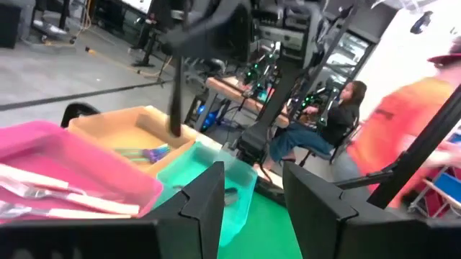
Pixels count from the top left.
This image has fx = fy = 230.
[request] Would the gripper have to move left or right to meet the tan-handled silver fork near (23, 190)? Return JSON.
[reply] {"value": "left"}
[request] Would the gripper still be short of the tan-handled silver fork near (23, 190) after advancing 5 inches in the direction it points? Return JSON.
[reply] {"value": true}
